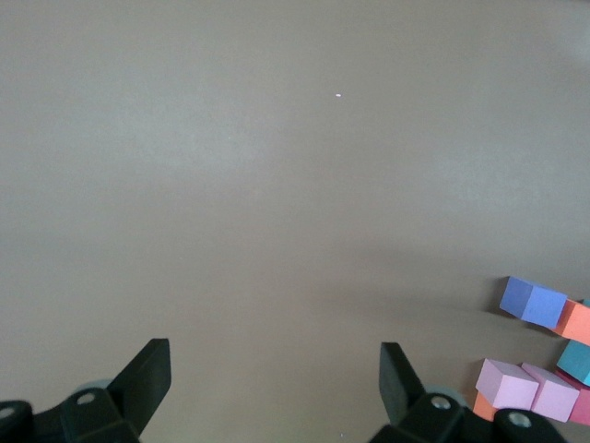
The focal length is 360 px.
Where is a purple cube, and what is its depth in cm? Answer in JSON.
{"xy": [531, 302], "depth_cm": 57.3}
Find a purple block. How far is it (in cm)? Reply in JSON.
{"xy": [504, 383], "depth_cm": 59.2}
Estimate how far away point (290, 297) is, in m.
0.636
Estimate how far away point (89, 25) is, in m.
0.586
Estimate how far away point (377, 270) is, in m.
0.631
